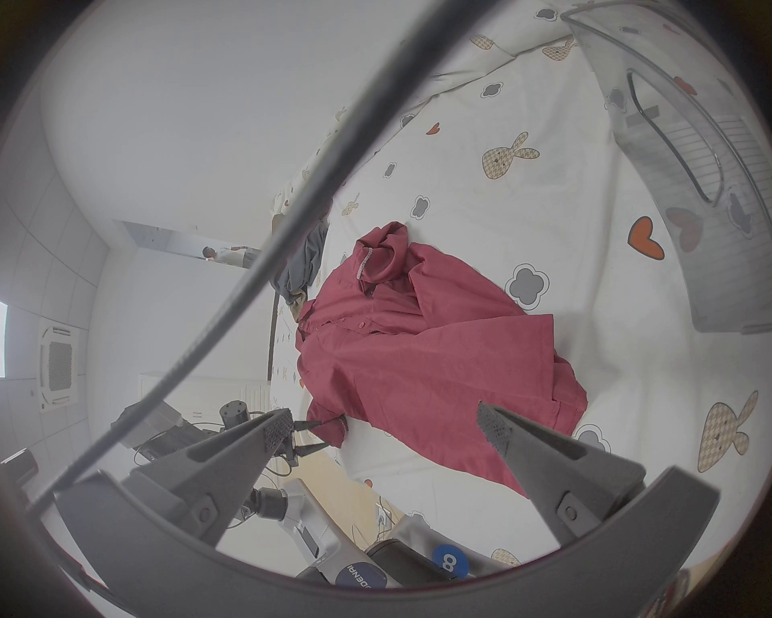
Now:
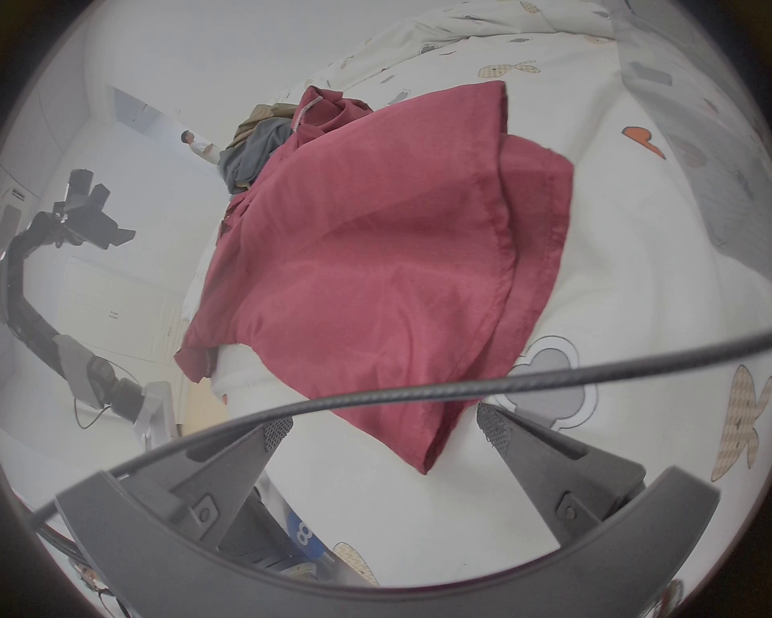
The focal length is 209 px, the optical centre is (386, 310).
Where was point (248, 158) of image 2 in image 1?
[294, 271]
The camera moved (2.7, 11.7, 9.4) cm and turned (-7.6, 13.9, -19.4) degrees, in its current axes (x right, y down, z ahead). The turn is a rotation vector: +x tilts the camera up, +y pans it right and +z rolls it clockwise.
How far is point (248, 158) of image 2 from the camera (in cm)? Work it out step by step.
Same point in image 1: (294, 271)
Lens distortion: too large to triangulate
Depth ≈ 46.9 cm
